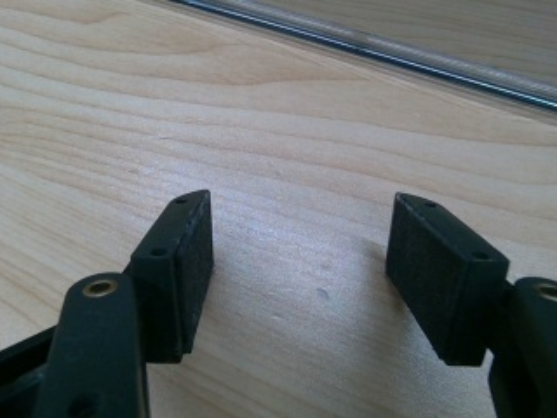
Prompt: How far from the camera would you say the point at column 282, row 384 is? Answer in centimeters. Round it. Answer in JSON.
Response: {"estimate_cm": 9}

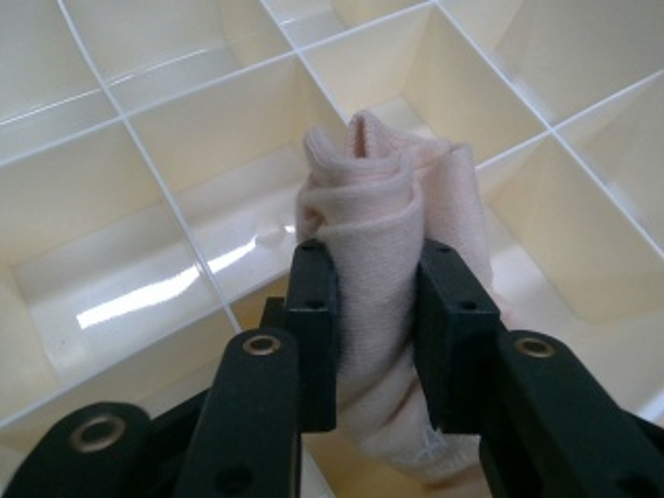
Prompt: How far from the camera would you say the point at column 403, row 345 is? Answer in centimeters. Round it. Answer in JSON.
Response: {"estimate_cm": 9}

